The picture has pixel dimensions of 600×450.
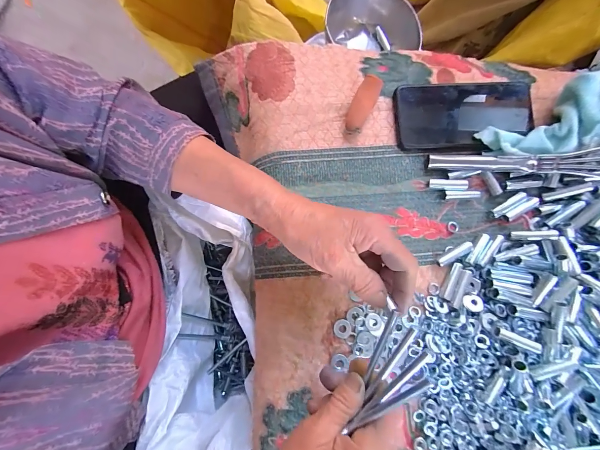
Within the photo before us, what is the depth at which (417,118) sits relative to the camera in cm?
33.0

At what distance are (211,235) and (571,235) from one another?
1.338ft

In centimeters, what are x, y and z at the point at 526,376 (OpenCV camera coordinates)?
(22.4, 15.0, 28.1)

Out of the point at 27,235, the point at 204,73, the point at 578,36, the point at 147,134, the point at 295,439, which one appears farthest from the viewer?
the point at 578,36

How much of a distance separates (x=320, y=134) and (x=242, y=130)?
99mm

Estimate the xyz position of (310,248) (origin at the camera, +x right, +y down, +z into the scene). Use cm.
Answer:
(0.8, 1.8, 21.9)

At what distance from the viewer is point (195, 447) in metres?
0.33

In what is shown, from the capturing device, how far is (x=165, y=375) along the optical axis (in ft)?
1.17

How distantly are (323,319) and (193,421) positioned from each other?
224mm

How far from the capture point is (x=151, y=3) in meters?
0.56

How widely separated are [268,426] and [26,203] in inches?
11.06

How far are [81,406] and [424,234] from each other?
1.114ft

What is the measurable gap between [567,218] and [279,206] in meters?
0.33

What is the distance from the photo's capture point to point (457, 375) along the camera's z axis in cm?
28.8

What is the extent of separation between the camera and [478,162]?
31.7 centimetres

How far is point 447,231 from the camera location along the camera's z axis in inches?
12.85

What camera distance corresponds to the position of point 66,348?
20.5cm

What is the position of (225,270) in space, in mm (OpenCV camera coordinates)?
(-90, 54, 341)

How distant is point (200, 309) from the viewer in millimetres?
419

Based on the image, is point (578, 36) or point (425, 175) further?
point (578, 36)

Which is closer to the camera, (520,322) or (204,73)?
(520,322)

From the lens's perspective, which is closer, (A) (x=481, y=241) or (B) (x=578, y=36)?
(A) (x=481, y=241)

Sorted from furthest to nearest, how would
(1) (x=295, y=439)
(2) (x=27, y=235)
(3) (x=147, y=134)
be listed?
1. (3) (x=147, y=134)
2. (1) (x=295, y=439)
3. (2) (x=27, y=235)
